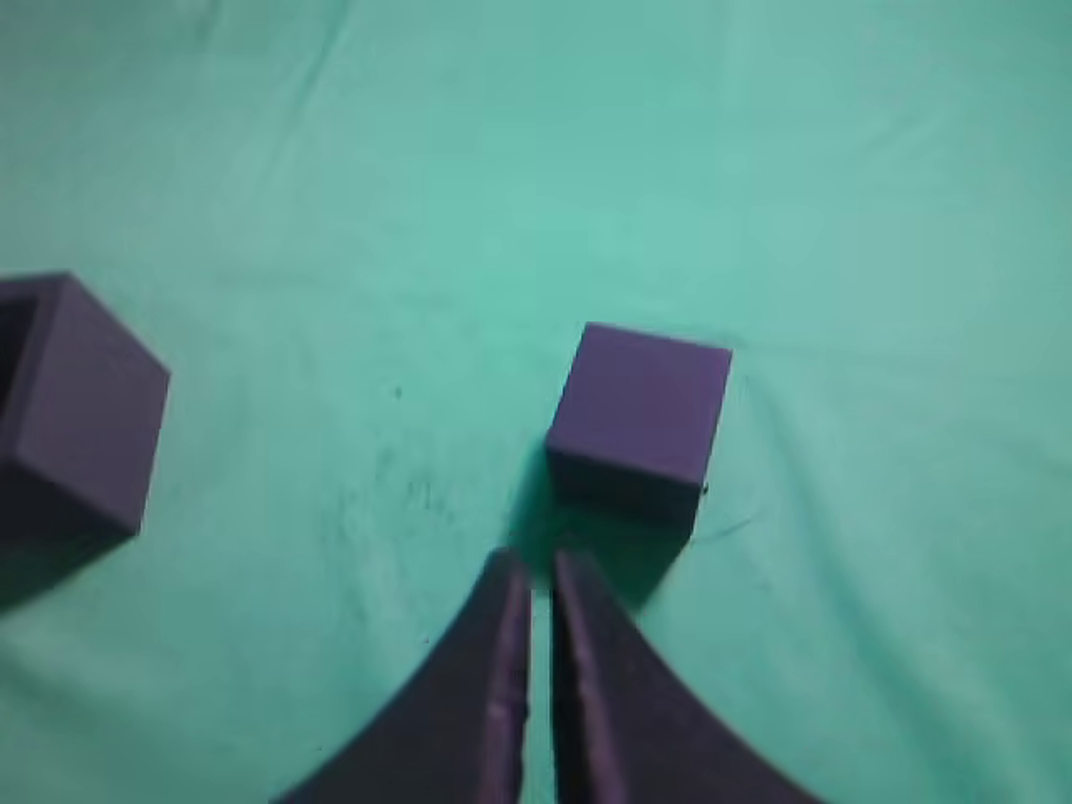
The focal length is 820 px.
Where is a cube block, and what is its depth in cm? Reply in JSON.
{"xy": [642, 419], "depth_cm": 28.2}
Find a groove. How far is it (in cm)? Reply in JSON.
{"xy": [66, 412], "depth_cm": 28.8}
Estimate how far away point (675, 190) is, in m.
0.405
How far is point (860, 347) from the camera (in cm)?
34.9
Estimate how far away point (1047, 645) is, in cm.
28.4
